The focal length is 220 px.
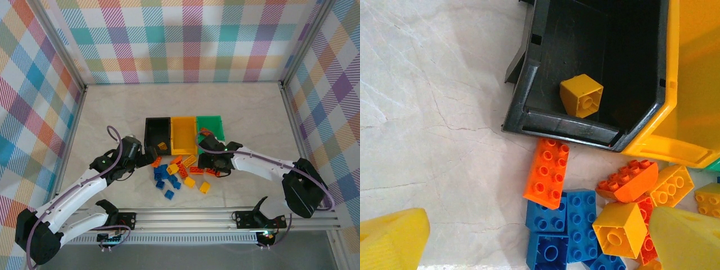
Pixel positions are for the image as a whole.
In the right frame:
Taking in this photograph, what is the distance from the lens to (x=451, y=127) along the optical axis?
0.195 metres

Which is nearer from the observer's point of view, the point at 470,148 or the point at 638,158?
the point at 470,148

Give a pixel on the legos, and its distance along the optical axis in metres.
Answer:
(579,219), 0.204 metres

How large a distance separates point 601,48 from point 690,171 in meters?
0.203

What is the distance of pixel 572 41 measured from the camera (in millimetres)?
246

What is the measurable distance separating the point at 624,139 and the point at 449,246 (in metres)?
0.181

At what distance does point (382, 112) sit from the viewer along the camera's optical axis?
0.582 ft

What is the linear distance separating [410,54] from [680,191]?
1.039 feet

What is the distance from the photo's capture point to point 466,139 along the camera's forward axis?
0.649ft

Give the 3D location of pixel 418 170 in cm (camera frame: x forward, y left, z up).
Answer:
(18.2, 9.8, -2.9)

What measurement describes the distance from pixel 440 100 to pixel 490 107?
0.144 feet

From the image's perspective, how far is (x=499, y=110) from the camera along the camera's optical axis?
0.694 feet

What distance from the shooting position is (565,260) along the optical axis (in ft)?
0.636

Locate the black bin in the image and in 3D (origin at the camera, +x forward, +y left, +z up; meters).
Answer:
(527, 92), at (0.158, 0.006, 0.031)

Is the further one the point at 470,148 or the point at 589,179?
the point at 589,179

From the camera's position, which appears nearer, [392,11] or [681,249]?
[681,249]

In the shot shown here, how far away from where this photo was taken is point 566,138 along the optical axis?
0.645 ft

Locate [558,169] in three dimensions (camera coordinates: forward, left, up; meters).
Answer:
(0.204, -0.020, -0.031)

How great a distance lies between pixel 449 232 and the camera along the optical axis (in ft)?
0.608
